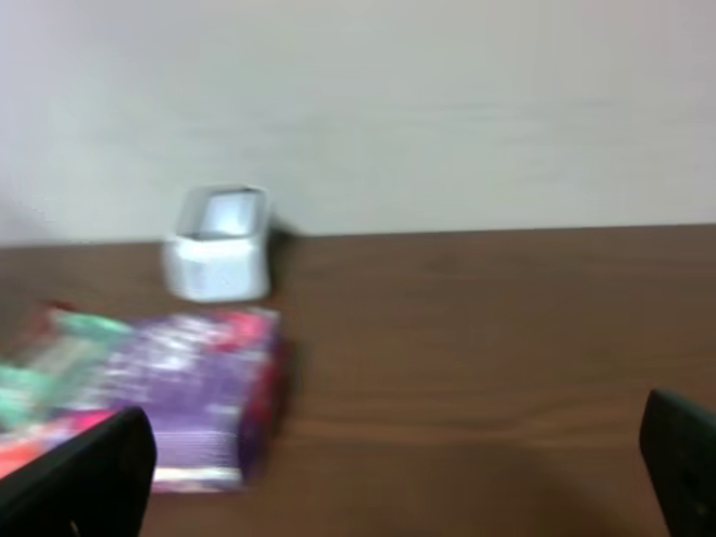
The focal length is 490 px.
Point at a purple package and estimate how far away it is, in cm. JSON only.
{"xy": [193, 370], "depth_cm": 31.0}
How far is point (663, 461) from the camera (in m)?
0.088
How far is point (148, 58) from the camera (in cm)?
55.4
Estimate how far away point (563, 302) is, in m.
0.459
